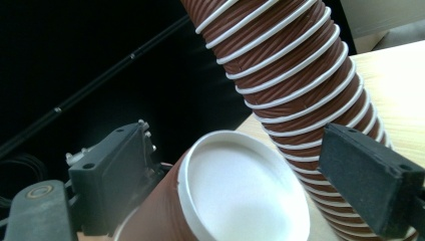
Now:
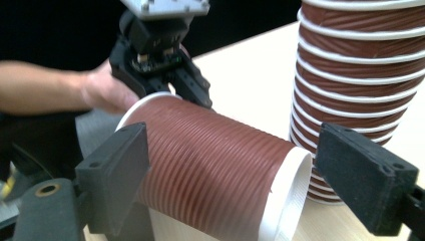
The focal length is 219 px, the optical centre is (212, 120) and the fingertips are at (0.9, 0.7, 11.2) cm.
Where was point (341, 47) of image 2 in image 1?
[279, 112]
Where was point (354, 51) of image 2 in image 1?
[290, 110]
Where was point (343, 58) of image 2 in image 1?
[287, 118]
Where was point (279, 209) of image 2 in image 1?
out of view
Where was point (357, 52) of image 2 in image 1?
[292, 110]
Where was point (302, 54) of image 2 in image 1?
[264, 126]
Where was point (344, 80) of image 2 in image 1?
[302, 132]
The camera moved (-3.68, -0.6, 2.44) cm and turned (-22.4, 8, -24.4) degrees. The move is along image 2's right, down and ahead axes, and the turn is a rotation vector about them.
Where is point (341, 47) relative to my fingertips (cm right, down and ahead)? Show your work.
Same point in image 1: (279, 112)
Lens distortion: small
With the camera's turn undone = (279, 112) rotated by (22.4, -8, 24.4) degrees = (266, 49)
Disparity in x = 266 − 341 = -75 px
Pixels from centre = 266 − 212 = 54 px
Depth = (focal length × move right − pixels from centre × move ahead) / disparity = (219 × (-3.68) − 54 × 2.44) / (-75) = (-805.92 − 131.76) / (-75) = -937.68 / (-75) = 12.5 cm
Right of the camera = (x − centre x) × depth / focal length = (341 − 212) × 12.5 / 219 = 7.4 cm
Down from the camera = (y − centre y) × depth / focal length = (47 − 120) × 12.5 / 219 = -4.2 cm
From the fingertips = (right, down, depth) − fingertips = (7.4, -4.2, 12.5) − (0.9, 0.7, 11.2) = (6.5, -4.9, 1.3) cm
Between the fingers? no
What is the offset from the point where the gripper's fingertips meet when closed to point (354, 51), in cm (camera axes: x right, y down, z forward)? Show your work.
Same point in image 1: (290, 110)
Lens distortion: small
With the camera's turn undone = (290, 110) rotated by (22.4, -8, 24.4) degrees = (277, 52)
Disparity in x = 277 − 354 = -77 px
Pixels from centre = 277 − 212 = 65 px
Depth = (focal length × move right − pixels from centre × move ahead) / disparity = (219 × (-3.68) − 65 × 2.44) / (-77) = (-805.92 − 158.6) / (-77) = -964.52 / (-77) = 12.5 cm
Right of the camera = (x − centre x) × depth / focal length = (354 − 212) × 12.5 / 219 = 8.1 cm
Down from the camera = (y − centre y) × depth / focal length = (51 − 120) × 12.5 / 219 = -3.9 cm
From the fingertips = (right, down, depth) − fingertips = (8.1, -3.9, 12.5) − (0.9, 0.7, 11.2) = (7.2, -4.6, 1.3) cm
Between the fingers? no
